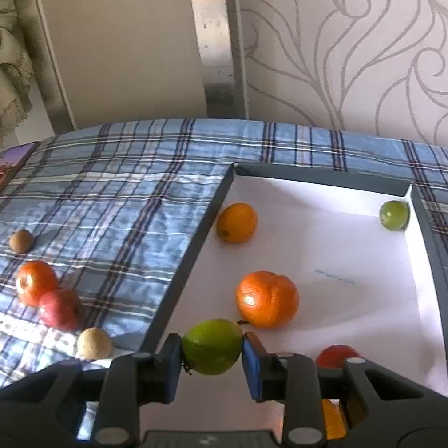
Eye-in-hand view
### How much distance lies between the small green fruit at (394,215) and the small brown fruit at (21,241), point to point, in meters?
They're about 0.356 m apart.

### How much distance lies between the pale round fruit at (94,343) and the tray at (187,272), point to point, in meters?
They're about 0.078 m apart.

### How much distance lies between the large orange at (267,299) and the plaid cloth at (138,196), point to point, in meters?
They're about 0.210 m apart.

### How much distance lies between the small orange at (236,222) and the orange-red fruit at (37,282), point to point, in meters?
They're about 0.166 m apart.

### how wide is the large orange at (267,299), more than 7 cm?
no

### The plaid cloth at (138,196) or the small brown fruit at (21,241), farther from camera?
The plaid cloth is further.

